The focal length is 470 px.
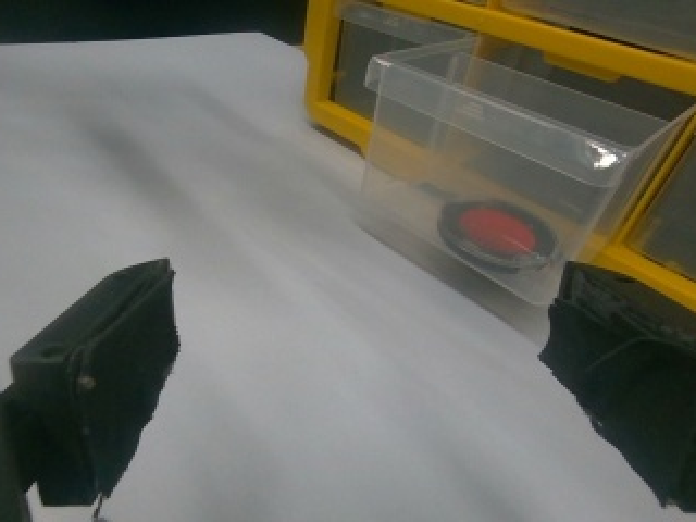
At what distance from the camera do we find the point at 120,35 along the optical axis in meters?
0.55

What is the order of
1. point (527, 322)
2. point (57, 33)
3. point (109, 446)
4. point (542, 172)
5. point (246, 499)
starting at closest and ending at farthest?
1. point (109, 446)
2. point (246, 499)
3. point (542, 172)
4. point (527, 322)
5. point (57, 33)

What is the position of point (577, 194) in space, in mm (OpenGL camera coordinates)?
(90, 26, -193)

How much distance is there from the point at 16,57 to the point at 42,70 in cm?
4.5

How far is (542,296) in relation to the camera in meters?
0.22

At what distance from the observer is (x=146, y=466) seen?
156mm

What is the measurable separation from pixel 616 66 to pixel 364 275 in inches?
6.44

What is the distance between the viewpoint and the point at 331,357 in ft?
0.68

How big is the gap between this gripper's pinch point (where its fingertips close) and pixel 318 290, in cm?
12.9

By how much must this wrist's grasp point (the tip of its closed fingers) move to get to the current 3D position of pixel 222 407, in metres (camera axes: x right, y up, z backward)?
(-0.049, -0.048, -0.066)

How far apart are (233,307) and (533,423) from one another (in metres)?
0.14

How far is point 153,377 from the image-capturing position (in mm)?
80

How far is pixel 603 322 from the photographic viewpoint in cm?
7.8

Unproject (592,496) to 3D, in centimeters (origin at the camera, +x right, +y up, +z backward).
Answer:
(8.9, -8.6, -17.7)

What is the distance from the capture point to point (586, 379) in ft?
0.27

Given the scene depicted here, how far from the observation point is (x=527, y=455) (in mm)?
186

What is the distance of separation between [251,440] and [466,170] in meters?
0.15

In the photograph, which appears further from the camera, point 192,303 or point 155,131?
point 155,131

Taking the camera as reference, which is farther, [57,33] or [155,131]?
[57,33]

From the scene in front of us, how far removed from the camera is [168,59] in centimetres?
48.8

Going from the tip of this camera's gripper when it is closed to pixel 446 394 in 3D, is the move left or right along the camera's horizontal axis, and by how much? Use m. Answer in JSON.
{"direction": "right", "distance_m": 0.041}

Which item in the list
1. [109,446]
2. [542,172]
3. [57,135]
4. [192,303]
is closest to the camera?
[109,446]

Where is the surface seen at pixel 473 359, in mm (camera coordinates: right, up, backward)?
(57, -45, -221)

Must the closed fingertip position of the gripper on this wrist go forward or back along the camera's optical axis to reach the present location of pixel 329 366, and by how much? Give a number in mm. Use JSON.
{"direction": "forward", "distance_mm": 91}

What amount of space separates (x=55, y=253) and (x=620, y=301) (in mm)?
246

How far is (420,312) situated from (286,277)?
0.233 feet

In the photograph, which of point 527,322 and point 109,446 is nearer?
point 109,446
